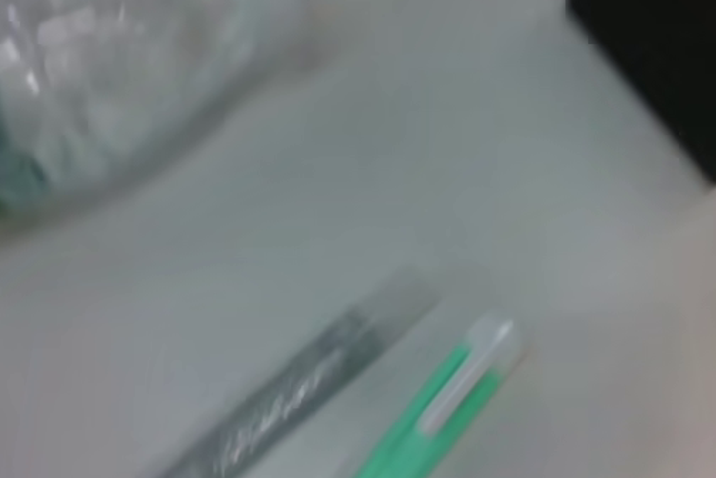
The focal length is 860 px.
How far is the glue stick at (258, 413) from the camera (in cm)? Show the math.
Physical span ≈ 1.5 cm
Edge pixels: (246, 399), (281, 440)
Apparent span = √((281 − 246)² + (440 − 399)²) = 54 px
Depth = focal length × physical span / apparent span = 860 × 1.5 / 54 = 23.9 cm
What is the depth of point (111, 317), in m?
0.25
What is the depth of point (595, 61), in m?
0.26
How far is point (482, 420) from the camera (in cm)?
23.4
